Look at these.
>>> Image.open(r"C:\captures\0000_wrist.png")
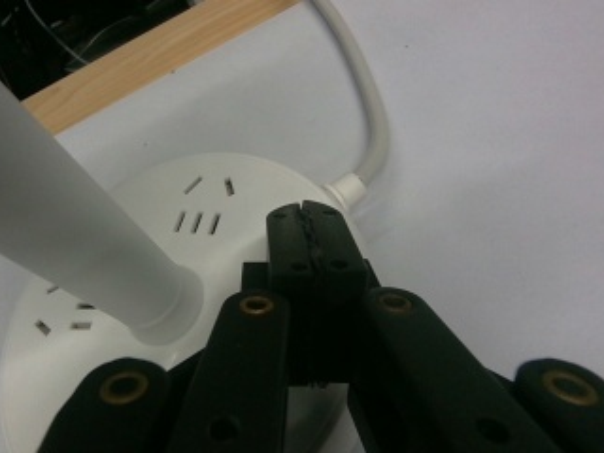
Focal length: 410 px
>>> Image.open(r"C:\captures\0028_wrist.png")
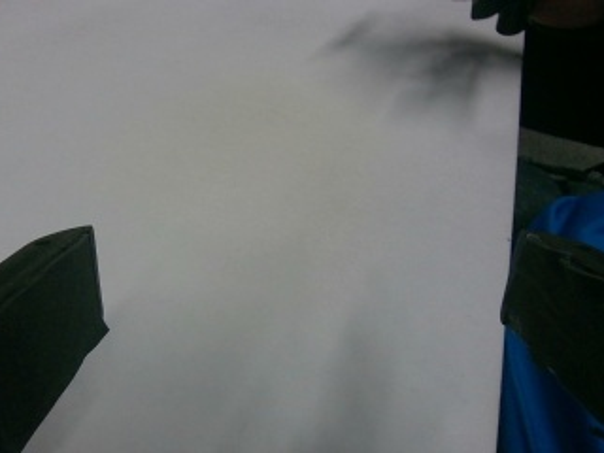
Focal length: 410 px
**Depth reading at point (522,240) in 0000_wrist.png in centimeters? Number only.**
13.2

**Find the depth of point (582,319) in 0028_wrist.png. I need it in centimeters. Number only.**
7.5

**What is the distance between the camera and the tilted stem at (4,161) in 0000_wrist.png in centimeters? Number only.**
5.8

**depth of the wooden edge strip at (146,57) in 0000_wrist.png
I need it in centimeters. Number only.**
27.2

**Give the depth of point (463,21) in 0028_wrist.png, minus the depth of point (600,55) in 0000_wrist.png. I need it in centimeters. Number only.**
29.9

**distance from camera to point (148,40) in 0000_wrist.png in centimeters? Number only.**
28.4

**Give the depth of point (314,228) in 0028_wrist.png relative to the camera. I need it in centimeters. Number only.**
20.9

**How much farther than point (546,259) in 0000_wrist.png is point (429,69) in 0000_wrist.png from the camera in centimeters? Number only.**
5.1

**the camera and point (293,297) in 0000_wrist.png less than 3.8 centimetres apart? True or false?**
false

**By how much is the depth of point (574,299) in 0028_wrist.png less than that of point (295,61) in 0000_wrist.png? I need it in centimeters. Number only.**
12.4

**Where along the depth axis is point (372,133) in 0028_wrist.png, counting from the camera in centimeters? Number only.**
28.0

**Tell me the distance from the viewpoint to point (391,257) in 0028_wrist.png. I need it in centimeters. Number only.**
20.3

